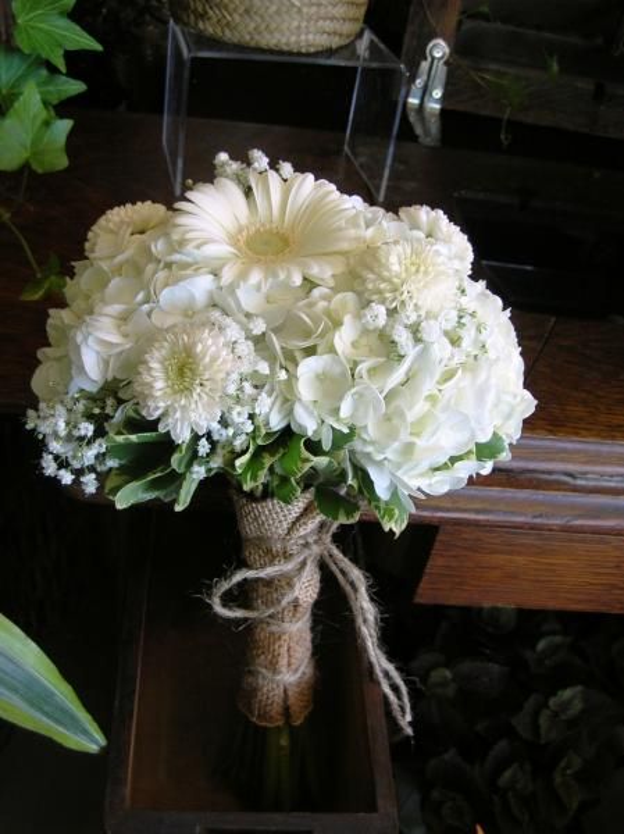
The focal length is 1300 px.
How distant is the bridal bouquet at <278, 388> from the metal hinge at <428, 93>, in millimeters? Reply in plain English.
roughly 393 millimetres
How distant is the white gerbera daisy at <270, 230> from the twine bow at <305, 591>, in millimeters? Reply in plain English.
roughly 240 millimetres
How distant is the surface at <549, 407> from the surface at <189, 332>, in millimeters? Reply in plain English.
roughly 263 millimetres
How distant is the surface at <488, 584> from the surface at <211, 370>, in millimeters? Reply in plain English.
roughly 321 millimetres
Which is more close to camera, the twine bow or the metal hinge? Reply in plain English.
That would be the twine bow.
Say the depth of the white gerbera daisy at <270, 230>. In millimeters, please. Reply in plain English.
It's roughly 635 millimetres from the lens.
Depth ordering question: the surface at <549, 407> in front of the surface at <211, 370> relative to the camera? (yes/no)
No.
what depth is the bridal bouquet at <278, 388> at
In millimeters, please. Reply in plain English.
Roughly 604 millimetres.
